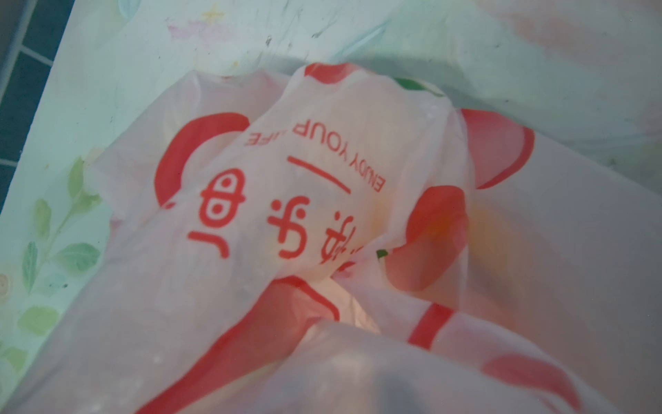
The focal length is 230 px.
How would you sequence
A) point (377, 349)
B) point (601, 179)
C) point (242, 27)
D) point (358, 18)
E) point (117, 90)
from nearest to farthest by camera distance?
point (377, 349)
point (601, 179)
point (358, 18)
point (242, 27)
point (117, 90)

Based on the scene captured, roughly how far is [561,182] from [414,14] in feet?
0.486

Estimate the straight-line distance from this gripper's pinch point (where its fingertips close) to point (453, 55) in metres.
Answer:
0.191

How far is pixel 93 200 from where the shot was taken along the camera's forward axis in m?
0.226

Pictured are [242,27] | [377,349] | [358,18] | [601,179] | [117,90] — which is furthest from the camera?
[117,90]

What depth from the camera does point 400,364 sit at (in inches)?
2.42

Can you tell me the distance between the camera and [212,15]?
21.2 centimetres

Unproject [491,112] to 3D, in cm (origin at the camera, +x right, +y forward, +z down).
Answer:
(10.2, 15.4, -6.4)

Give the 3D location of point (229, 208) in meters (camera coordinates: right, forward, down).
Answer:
(-0.029, 0.063, -0.002)

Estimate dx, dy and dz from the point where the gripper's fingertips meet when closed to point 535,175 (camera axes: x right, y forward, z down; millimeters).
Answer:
(127, 53, -75)

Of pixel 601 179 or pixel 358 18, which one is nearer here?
pixel 601 179

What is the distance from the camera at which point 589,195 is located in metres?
0.141

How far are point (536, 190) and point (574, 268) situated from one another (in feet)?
0.157

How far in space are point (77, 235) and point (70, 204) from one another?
0.031 meters

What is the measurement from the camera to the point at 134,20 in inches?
9.13

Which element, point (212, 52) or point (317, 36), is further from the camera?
point (212, 52)

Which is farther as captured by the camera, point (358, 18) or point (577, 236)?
point (358, 18)

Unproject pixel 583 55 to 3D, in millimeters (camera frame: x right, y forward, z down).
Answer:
(157, 148, -97)

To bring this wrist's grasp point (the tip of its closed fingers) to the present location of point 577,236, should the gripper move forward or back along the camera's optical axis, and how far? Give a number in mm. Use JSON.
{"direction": "forward", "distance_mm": 46}

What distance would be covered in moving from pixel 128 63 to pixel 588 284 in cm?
40.8

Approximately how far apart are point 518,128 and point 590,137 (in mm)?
41

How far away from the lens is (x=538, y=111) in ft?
0.494

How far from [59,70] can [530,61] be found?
437mm

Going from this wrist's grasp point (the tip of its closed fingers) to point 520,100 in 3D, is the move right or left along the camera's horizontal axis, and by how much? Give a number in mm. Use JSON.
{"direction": "right", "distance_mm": 122}

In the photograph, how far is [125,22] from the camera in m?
0.235

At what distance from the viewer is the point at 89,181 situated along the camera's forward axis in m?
0.228

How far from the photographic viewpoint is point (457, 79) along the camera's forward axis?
16.2 cm
